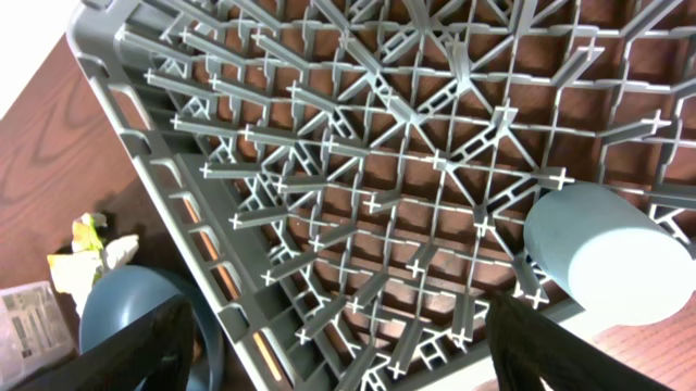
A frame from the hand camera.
front-most of the spot at pixel (x=307, y=259), the spot at pixel (x=66, y=300): the spot at pixel (x=307, y=259)
the spot at pixel (x=333, y=173) distance from viewpoint: 34cm
point-to-point distance the spot at pixel (x=66, y=300)–the spot at pixel (x=307, y=259): 42cm
